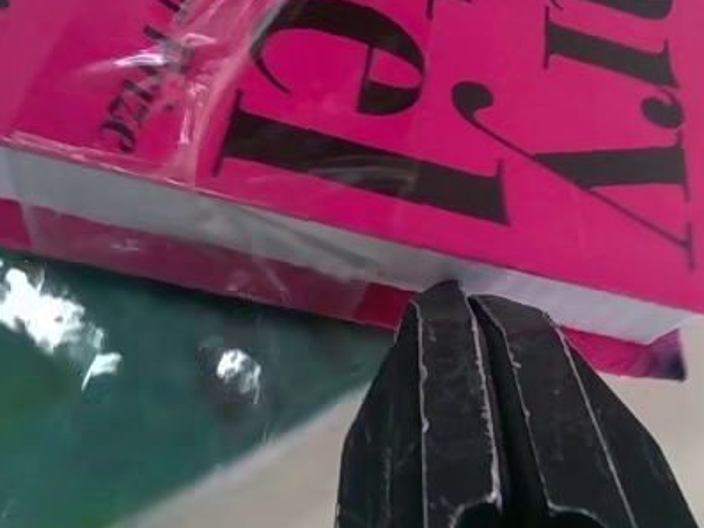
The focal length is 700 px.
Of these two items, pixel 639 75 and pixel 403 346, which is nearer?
pixel 403 346

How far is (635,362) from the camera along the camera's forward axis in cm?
11.5

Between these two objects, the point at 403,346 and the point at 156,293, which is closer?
the point at 403,346

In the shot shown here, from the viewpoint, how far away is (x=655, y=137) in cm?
10.7

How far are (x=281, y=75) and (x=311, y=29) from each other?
0.41 inches

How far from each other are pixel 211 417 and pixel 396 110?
0.057 meters

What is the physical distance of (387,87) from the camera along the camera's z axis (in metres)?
0.103

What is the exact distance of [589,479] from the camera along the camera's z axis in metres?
0.060

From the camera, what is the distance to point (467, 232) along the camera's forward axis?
0.095 metres

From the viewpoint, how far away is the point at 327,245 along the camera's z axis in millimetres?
98

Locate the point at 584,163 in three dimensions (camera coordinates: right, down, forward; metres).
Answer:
(0.035, -0.015, 0.103)

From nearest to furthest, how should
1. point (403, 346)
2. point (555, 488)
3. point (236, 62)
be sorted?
1. point (555, 488)
2. point (403, 346)
3. point (236, 62)

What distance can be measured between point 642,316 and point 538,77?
1.60 inches

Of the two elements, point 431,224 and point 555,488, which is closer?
point 555,488

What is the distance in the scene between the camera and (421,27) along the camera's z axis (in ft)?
0.356

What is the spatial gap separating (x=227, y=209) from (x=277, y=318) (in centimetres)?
3.2

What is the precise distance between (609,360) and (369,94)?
0.058 m

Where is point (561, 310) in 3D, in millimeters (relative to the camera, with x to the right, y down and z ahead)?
(31, 7, 103)

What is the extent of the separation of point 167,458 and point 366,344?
1.45 inches

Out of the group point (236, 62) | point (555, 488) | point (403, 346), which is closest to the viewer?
point (555, 488)

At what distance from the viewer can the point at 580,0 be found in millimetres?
117

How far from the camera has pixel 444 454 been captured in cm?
6.2

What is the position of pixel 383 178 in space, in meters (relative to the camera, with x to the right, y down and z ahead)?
(0.005, -0.012, 0.096)
